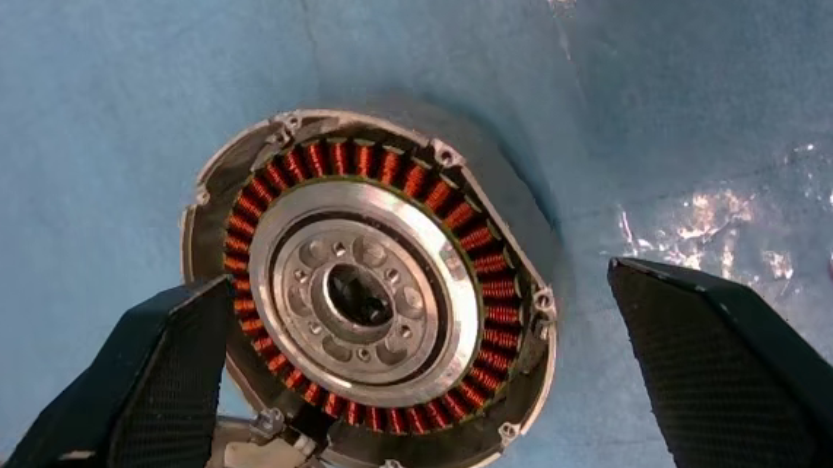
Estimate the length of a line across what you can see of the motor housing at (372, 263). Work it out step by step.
Actual span ≈ 10.0 cm
Opposite edges: (295, 110), (474, 467)
Span in pixels = √((474 − 295)² + (467 − 110)²) = 399 px
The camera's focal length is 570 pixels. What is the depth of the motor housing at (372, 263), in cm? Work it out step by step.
Depth = focal length × actual span / span in pixels = 570 × 10.0 / 399 = 14.3 cm
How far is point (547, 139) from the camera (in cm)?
13.7
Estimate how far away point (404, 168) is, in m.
0.128
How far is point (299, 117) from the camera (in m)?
0.134
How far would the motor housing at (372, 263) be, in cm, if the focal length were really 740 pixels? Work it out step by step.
Depth = focal length × actual span / span in pixels = 740 × 10.0 / 399 = 18.5 cm
